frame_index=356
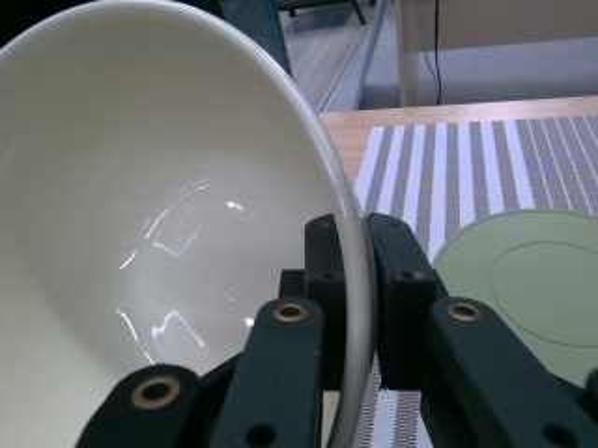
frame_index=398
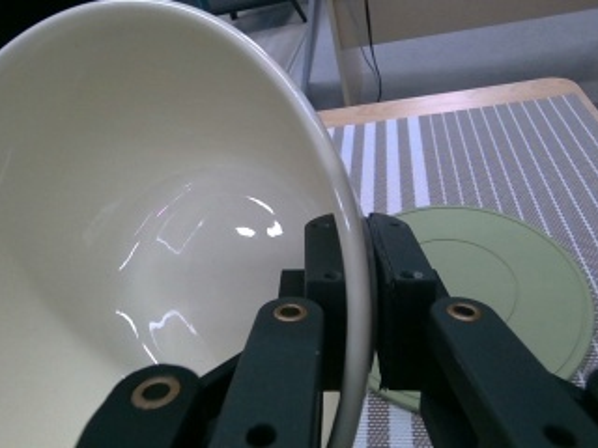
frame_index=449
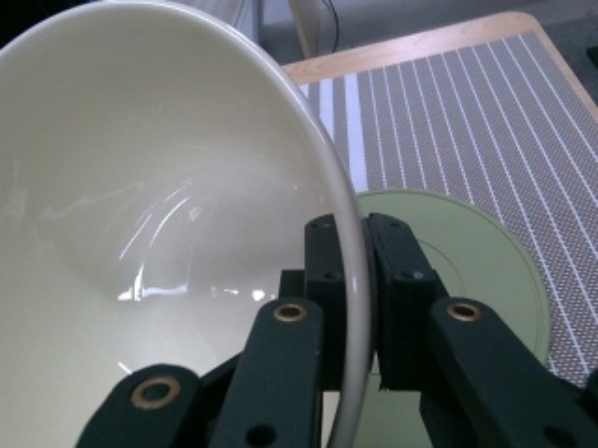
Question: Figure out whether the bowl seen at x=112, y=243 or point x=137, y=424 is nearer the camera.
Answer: Point x=137, y=424

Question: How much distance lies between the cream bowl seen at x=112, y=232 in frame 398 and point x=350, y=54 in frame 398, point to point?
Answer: Approximately 160.3 centimetres

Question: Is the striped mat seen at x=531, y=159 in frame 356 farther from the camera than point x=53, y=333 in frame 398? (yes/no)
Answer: Yes

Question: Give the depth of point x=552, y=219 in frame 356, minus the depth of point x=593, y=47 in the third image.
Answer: -94.8 centimetres

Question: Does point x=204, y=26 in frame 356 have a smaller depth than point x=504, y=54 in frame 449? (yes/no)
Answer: Yes

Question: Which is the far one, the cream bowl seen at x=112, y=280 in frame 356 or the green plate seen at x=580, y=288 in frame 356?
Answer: The green plate

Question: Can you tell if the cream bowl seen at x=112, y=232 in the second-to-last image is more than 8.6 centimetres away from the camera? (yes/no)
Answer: Yes

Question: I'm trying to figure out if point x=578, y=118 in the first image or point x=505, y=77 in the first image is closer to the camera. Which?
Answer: Point x=578, y=118 in the first image

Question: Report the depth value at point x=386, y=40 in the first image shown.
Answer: Approximately 209.3 centimetres

